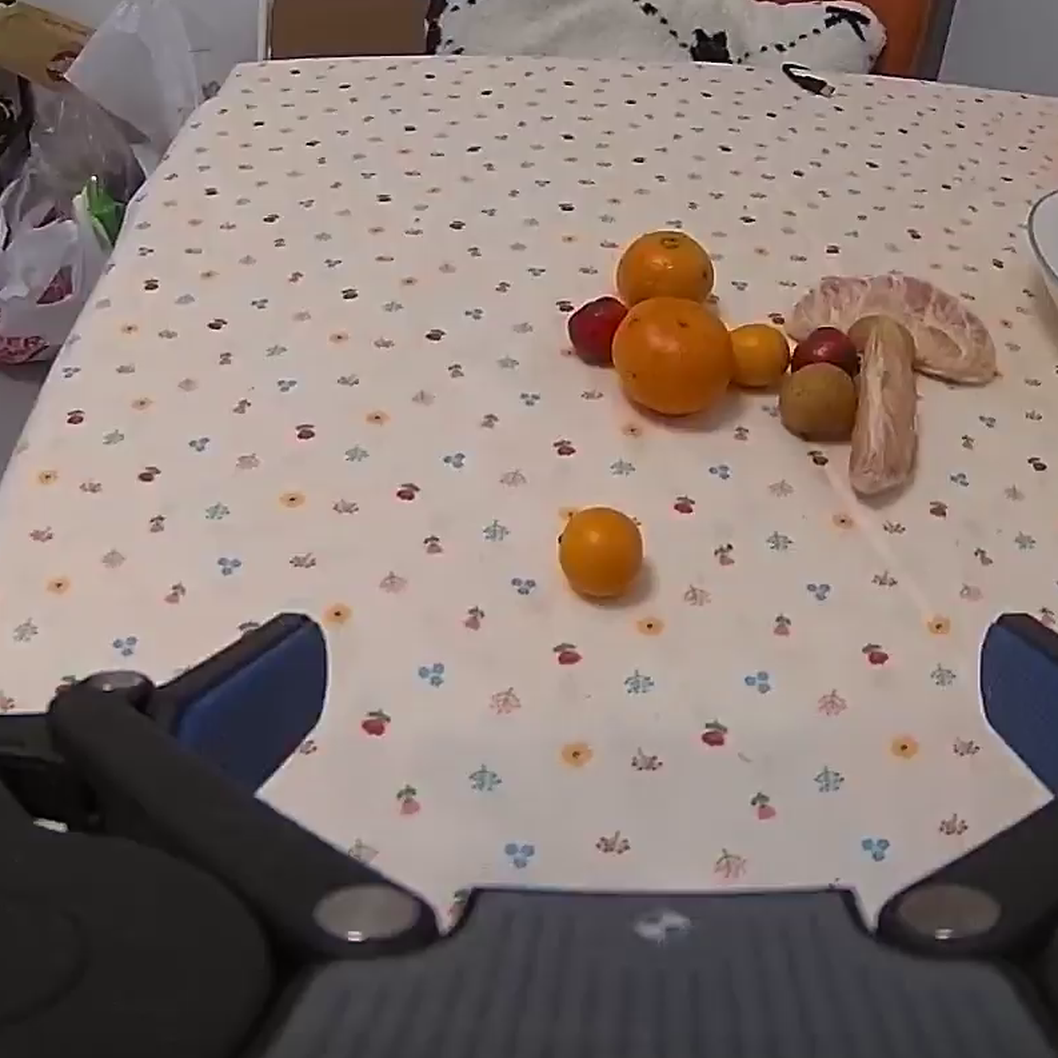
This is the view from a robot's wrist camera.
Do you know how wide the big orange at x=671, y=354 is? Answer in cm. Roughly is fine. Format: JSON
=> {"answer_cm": 4}
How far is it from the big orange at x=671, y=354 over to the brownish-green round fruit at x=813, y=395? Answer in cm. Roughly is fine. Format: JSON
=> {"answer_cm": 5}
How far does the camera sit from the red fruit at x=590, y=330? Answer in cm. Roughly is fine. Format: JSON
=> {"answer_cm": 37}
